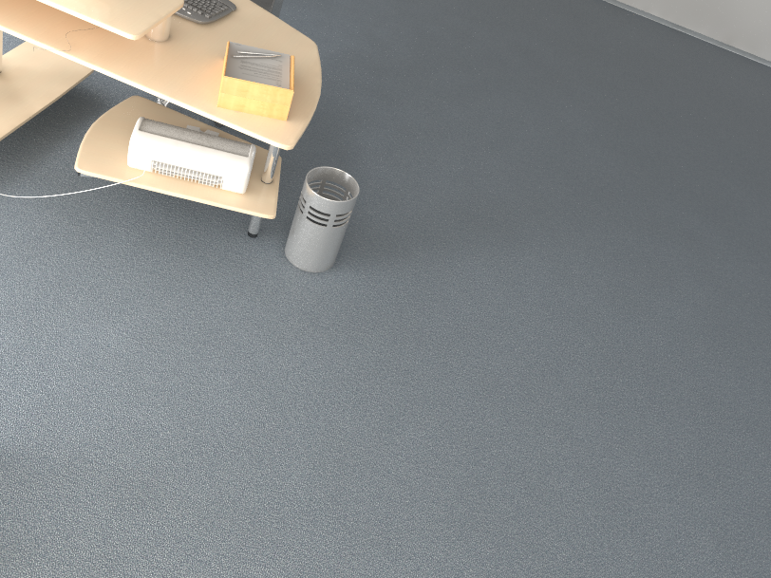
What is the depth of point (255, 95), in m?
2.772
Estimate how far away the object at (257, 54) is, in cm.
285.2
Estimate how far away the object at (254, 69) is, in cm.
276.8
